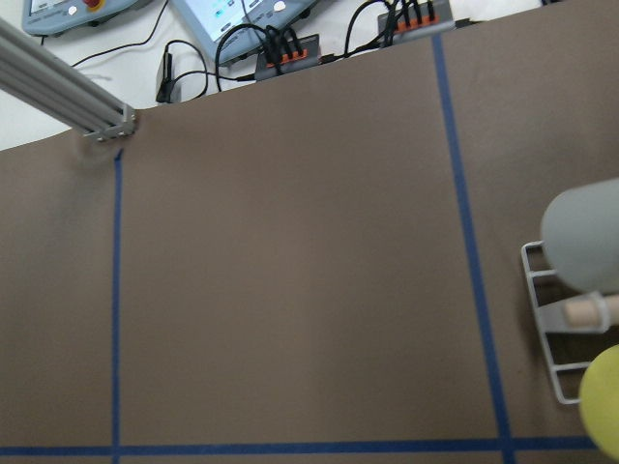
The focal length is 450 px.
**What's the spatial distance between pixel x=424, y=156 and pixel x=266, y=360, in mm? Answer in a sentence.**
The actual distance between pixel x=424, y=156 and pixel x=266, y=360 is close to 257 mm.

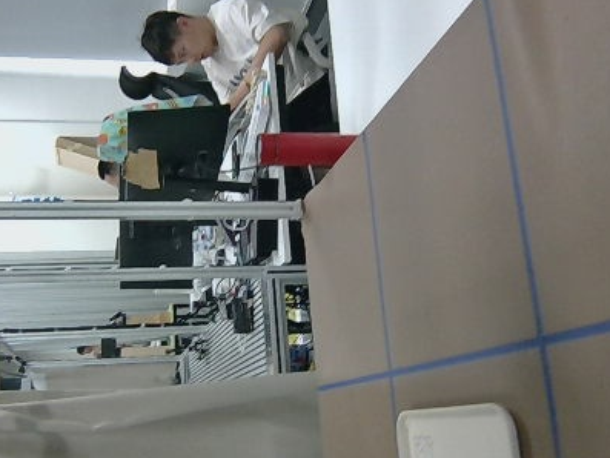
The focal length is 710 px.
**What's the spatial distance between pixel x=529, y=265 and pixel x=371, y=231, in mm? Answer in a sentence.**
The actual distance between pixel x=529, y=265 and pixel x=371, y=231 is close to 445 mm.

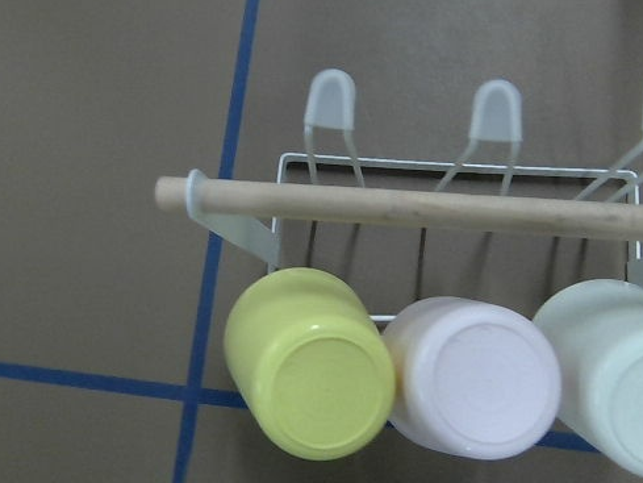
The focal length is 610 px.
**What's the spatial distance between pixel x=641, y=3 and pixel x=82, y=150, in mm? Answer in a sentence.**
The actual distance between pixel x=641, y=3 and pixel x=82, y=150 is close to 411 mm.

